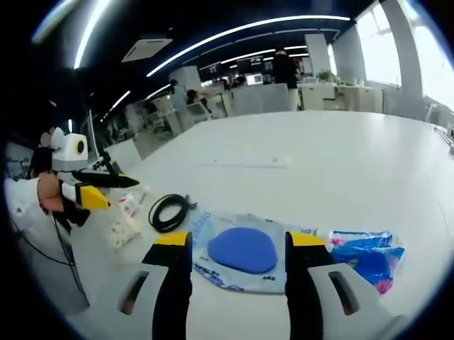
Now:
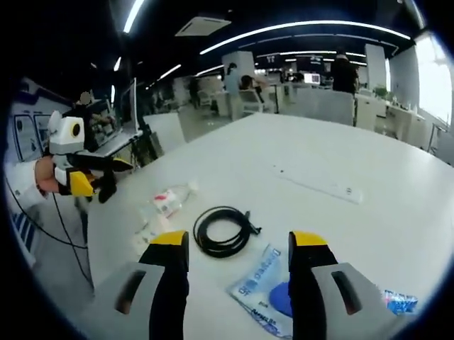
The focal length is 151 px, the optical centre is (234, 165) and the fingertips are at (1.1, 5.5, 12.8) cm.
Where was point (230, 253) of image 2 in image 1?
[175, 226]
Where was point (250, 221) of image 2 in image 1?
[189, 200]
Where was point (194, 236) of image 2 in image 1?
[149, 223]
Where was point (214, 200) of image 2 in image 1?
[162, 193]
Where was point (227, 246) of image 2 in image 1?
[173, 222]
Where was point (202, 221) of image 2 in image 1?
[155, 210]
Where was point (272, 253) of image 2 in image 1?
[203, 216]
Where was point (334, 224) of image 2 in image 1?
[260, 187]
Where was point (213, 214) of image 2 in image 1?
[162, 203]
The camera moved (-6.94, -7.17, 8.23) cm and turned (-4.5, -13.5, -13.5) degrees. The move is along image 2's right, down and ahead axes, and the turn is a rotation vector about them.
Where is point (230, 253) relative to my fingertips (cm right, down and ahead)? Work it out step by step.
Same point in image 1: (175, 226)
Lens distortion: too large to triangulate
Depth ~ 22.1 cm
Right of the camera ~ -0.8 cm
Down from the camera ~ 15.0 cm
Offset = (right, down, depth) - fingertips = (-0.8, 15.0, 22.1) - (1.1, 5.5, 12.8) = (-1.9, 9.5, 9.3) cm
Between the fingers? no
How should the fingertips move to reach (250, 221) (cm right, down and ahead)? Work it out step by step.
Same point in image 1: (189, 200)
Lens distortion: small
Without the rotation = (189, 200) rotated by (4.5, 13.5, 13.5) degrees = (221, 180)
Disparity in y = 180 - 221 = -41 px
Pixels from centre = 180 - 165 = 15 px
Depth = (focal length * move down - pixels from centre * move ahead) / disparity = (151 * (-7.17) - 15 * 8.23) / (-41) = (-1082.67 - 123.45) / (-41) = -1206.12 / (-41) = 29.4 cm
Right of the camera ~ 3.3 cm
Down from the camera ~ 11.7 cm
Offset = (right, down, depth) - fingertips = (3.3, 11.7, 29.4) - (1.1, 5.5, 12.8) = (2.2, 6.2, 16.6) cm
Between the fingers? no
